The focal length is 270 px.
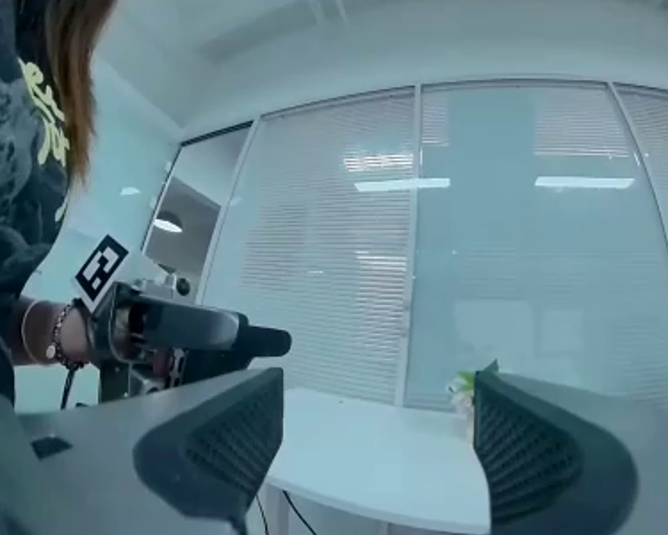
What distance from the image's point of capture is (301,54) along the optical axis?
180.5cm

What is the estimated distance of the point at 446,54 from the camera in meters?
1.217

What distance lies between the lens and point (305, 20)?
6.180ft

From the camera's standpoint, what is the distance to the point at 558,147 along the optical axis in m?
0.864

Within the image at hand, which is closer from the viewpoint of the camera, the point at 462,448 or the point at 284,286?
the point at 462,448

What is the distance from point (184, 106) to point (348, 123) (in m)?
1.907

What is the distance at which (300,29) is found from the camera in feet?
6.503

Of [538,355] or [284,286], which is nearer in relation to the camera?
[538,355]

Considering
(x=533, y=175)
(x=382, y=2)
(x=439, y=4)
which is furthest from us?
(x=382, y=2)

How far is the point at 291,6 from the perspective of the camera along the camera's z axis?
5.743 ft

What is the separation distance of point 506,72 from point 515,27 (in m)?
0.517

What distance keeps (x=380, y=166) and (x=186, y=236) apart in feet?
4.710

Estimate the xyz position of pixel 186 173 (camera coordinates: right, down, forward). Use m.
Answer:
(-1.249, -0.755, 2.064)

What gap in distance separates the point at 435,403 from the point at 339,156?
1.219 metres

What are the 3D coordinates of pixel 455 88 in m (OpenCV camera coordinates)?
(0.630, -0.968, 1.169)

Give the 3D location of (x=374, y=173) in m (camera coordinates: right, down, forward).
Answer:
(0.188, -0.444, 1.211)

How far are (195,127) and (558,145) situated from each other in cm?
268.5

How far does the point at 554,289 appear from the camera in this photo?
0.770m

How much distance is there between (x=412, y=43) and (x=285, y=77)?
968 mm

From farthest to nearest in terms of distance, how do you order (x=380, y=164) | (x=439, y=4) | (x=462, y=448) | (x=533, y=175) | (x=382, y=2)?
1. (x=382, y=2)
2. (x=439, y=4)
3. (x=380, y=164)
4. (x=533, y=175)
5. (x=462, y=448)

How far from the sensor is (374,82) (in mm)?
1375

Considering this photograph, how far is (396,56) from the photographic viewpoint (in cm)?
137.1

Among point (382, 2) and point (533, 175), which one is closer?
point (533, 175)
